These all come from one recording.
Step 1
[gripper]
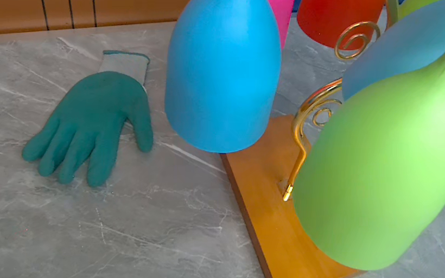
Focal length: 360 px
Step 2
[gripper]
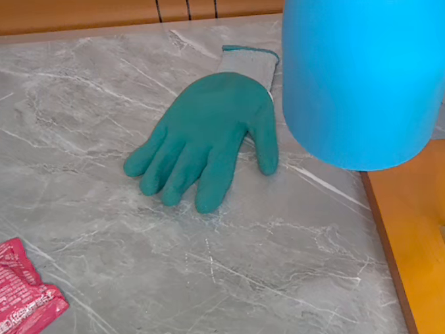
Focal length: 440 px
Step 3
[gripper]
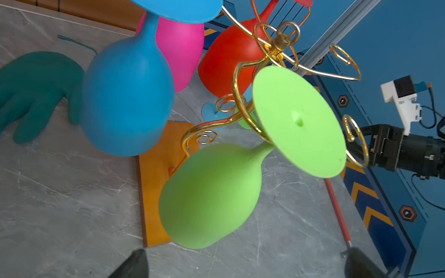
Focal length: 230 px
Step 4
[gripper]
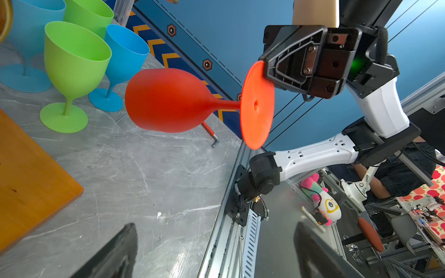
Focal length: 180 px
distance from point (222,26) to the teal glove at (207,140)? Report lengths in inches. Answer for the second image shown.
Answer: 7.9 inches
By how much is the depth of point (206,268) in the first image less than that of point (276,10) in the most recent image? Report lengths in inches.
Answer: 7.9 inches
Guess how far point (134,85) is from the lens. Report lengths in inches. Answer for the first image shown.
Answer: 20.2 inches
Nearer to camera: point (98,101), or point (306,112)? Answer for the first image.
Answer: point (306,112)
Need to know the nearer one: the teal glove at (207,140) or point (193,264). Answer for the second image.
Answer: point (193,264)
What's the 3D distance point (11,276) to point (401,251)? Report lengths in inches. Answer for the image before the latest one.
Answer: 34.9 inches
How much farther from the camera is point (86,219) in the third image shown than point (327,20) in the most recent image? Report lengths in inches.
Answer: 7.1 inches
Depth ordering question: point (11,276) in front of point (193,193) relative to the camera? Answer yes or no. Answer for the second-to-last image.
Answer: no
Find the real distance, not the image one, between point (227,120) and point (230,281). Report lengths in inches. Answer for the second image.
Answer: 6.1 inches
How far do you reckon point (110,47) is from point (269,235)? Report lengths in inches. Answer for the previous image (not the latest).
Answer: 17.9 inches
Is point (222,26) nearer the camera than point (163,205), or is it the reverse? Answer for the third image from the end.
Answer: point (163,205)
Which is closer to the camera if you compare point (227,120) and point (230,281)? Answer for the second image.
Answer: point (230,281)
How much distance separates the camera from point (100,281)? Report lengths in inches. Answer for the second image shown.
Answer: 15.1 inches
